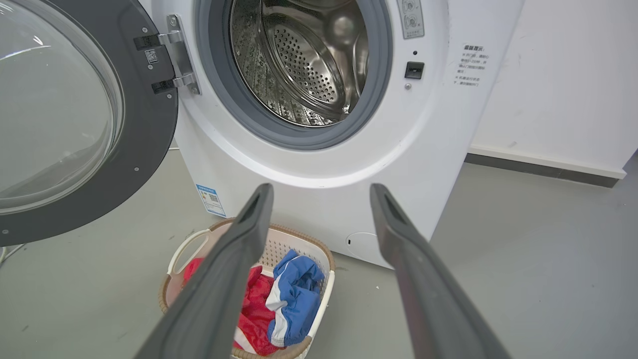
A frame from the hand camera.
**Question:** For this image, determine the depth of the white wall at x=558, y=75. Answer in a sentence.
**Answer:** It's roughly 69.9cm from the lens.

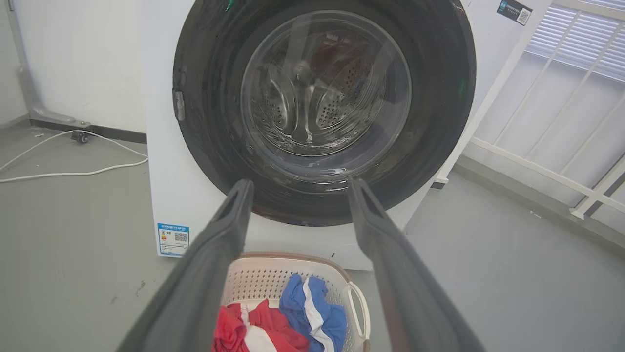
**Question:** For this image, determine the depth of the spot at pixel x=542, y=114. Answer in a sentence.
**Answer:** It's roughly 144.0cm from the lens.

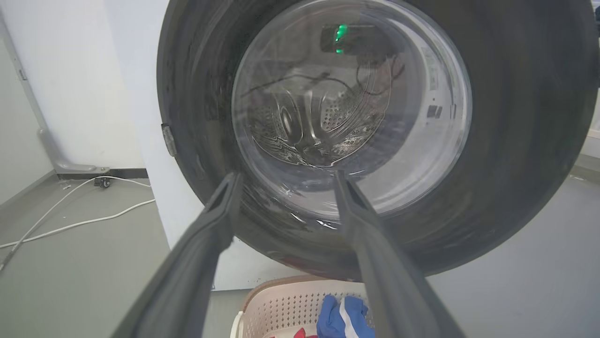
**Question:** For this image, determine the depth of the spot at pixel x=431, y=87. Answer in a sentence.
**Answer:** It's roughly 38.5cm from the lens.

